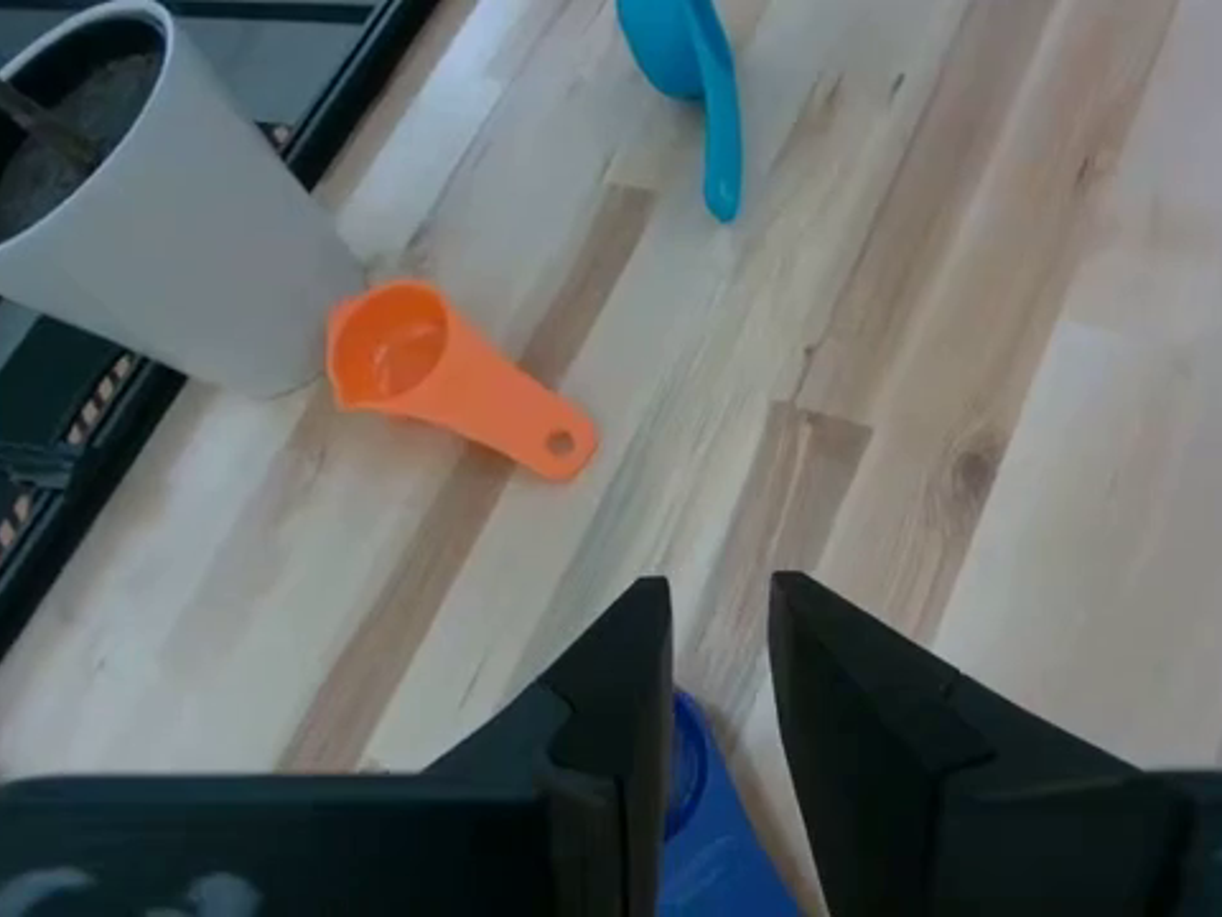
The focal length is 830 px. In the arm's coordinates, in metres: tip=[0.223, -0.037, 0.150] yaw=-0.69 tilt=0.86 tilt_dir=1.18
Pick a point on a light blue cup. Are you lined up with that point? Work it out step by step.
Light blue cup: at (688, 49)
Where the gripper would land if lowered vertically: (854, 762)
Offset right in the picture ~ -0.033 m
Offset up in the picture ~ 0.285 m
Picture right, in the arm's axes = (cos(yaw), sin(yaw)) = (cos(-0.69), sin(-0.69)) = (0.771, -0.637)
Picture up, in the arm's axes = (-sin(yaw), cos(yaw)) = (0.637, 0.771)
Move = offset right * picture right + offset up * picture up = -0.033 * (0.771, -0.637) + 0.285 * (0.637, 0.771) = (0.156, 0.241) m
New position = tip + move = (0.223, -0.037) + (0.156, 0.241) = (0.379, 0.204) m
Distance to move = sqrt(0.156**2 + 0.241**2) = 0.287 m
Lined up (within 0.02 m)? 0.287 >= 0.02, so no
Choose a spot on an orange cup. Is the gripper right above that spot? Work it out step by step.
Orange cup: at (406, 347)
Where the gripper would land if lowered vertically: (854, 762)
Offset right in the picture ~ -0.183 m
Offset up in the picture ~ 0.190 m
Picture right, in the arm's axes = (cos(yaw), sin(yaw)) = (cos(-0.69), sin(-0.69)) = (0.771, -0.637)
Picture up, in the arm's axes = (-sin(yaw), cos(yaw)) = (0.637, 0.771)
Move = offset right * picture right + offset up * picture up = -0.183 * (0.771, -0.637) + 0.190 * (0.637, 0.771) = (-0.020, 0.263) m
New position = tip + move = (0.223, -0.037) + (-0.020, 0.263) = (0.203, 0.226) m
Distance to move = sqrt((-0.020)**2 + 0.263**2) = 0.264 m
Lined up (within 0.02 m)? 0.264 >= 0.02, so no
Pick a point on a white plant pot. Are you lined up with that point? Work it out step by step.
White plant pot: at (189, 258)
Where the gripper would land if lowered vertically: (854, 762)
Offset right in the picture ~ -0.233 m
Offset up in the picture ~ 0.193 m
Picture right, in the arm's axes = (cos(yaw), sin(yaw)) = (cos(-0.69), sin(-0.69)) = (0.771, -0.637)
Picture up, in the arm's axes = (-sin(yaw), cos(yaw)) = (0.637, 0.771)
Move = offset right * picture right + offset up * picture up = -0.233 * (0.771, -0.637) + 0.193 * (0.637, 0.771) = (-0.057, 0.297) m
New position = tip + move = (0.223, -0.037) + (-0.057, 0.297) = (0.166, 0.260) m
Distance to move = sqrt((-0.057)**2 + 0.297**2) = 0.302 m
Lined up (within 0.02 m)? 0.302 >= 0.02, so no
